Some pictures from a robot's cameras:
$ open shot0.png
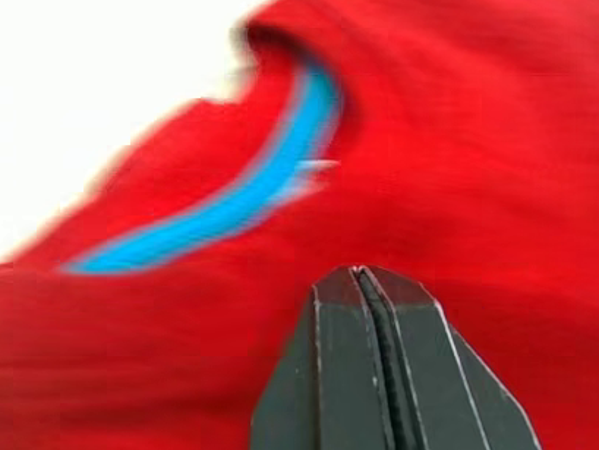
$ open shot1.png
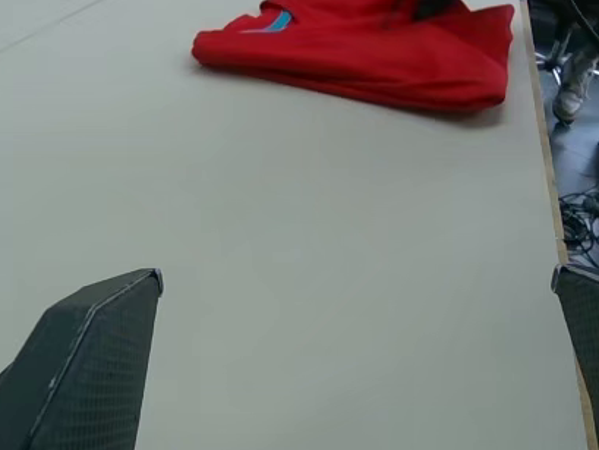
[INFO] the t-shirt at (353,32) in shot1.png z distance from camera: 488mm
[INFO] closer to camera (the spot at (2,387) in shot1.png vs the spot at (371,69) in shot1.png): The spot at (2,387) in shot1.png
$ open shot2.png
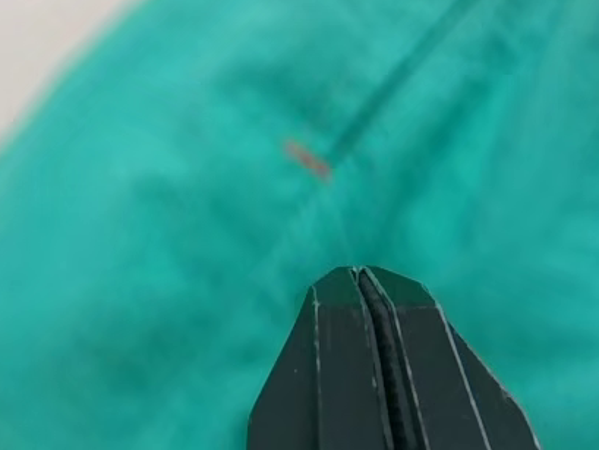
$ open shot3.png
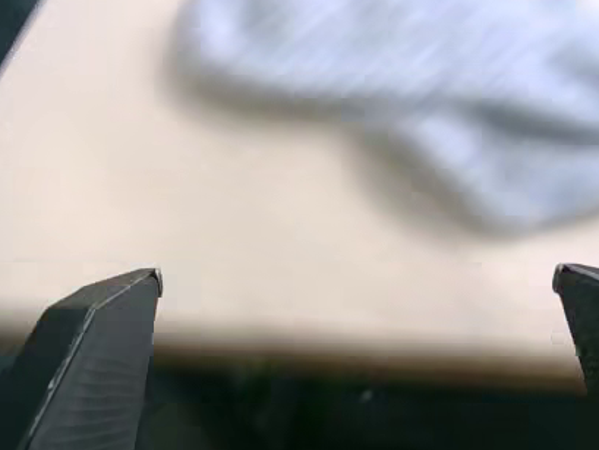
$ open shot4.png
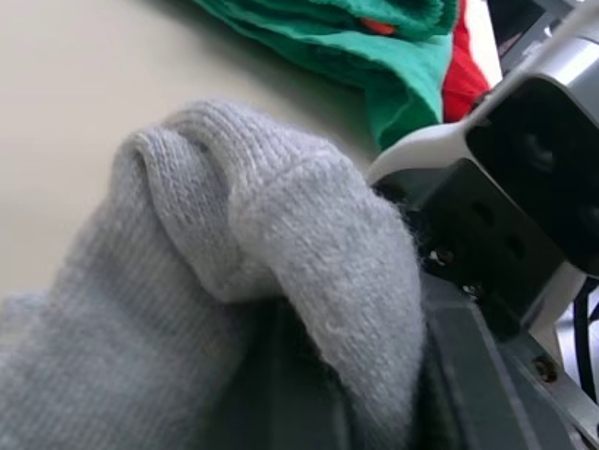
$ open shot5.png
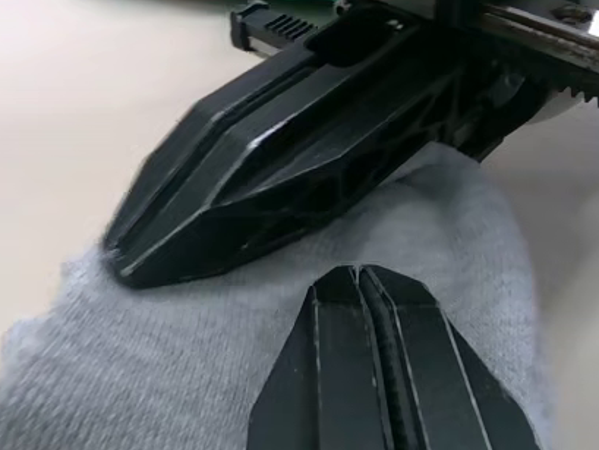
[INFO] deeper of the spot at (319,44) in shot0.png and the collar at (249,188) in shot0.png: The spot at (319,44) in shot0.png
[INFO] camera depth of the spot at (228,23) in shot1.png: 494mm
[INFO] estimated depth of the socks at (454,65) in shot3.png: 206mm
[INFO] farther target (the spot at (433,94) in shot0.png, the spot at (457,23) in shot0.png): The spot at (457,23) in shot0.png
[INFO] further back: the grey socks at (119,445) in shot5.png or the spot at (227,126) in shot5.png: The spot at (227,126) in shot5.png
